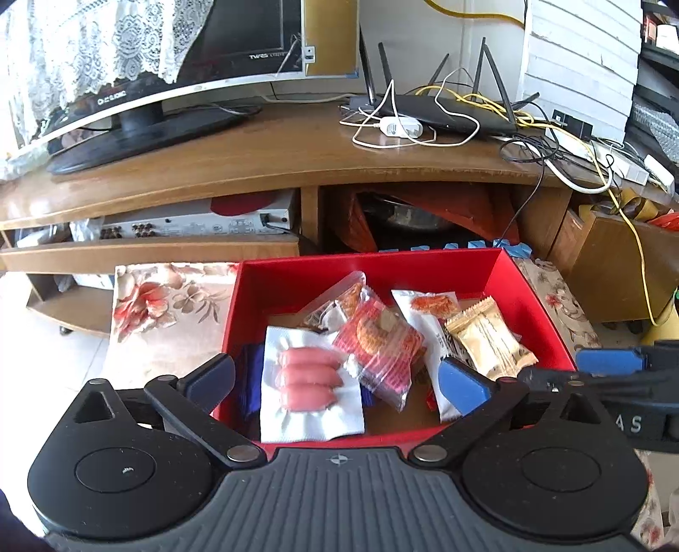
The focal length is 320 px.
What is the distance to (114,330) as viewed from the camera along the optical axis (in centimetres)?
32.7

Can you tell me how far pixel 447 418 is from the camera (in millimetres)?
221

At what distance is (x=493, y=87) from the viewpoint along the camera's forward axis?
1.798ft

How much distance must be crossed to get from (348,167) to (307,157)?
0.055m

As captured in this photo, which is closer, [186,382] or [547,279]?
[186,382]

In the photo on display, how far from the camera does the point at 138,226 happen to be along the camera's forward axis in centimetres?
38.6

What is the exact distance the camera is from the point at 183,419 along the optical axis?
0.071 meters

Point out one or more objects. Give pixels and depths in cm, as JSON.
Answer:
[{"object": "wooden TV stand", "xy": [271, 157], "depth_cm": 34.7}]

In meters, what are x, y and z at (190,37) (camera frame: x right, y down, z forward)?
(-0.240, -0.403, 0.350)

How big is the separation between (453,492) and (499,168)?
1.260 ft

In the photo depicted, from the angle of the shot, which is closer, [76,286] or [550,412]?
[550,412]

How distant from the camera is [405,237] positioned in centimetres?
46.9

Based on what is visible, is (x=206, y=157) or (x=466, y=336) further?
(x=206, y=157)

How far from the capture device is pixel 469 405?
106 millimetres

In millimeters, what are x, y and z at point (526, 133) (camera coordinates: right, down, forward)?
(316, -258, 422)

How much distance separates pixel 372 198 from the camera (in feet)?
1.438

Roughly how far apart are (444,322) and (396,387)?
9.6 centimetres

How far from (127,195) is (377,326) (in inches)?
12.44
